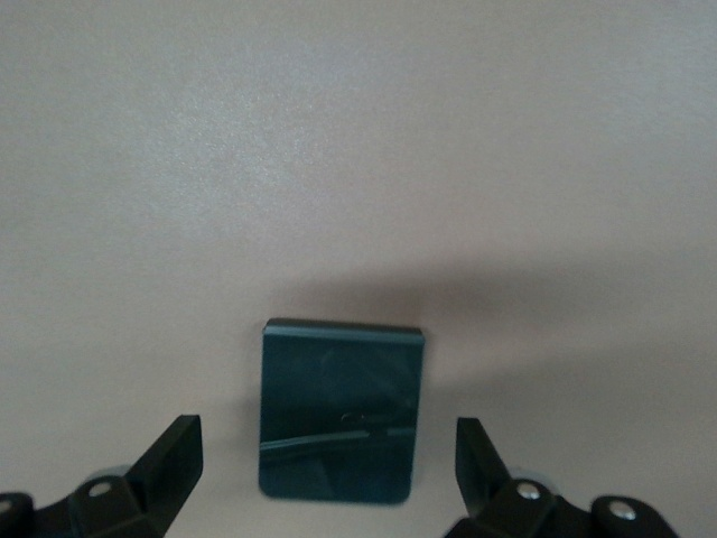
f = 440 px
distance from camera to the spot at pixel (431, 428):
21.1 centimeters
depth at the spot at pixel (17, 355):
20.8 centimeters
camera depth of the phone seen at (341, 410):
19.4 centimeters
the phone seen at (341, 410) → the spot at pixel (433, 248) length:
8.5 centimeters
the spot at pixel (511, 270) depth value:
20.2 centimeters
depth of the spot at pixel (433, 248):
20.1 centimeters
the spot at pixel (259, 119) camera distance:
19.5 centimeters
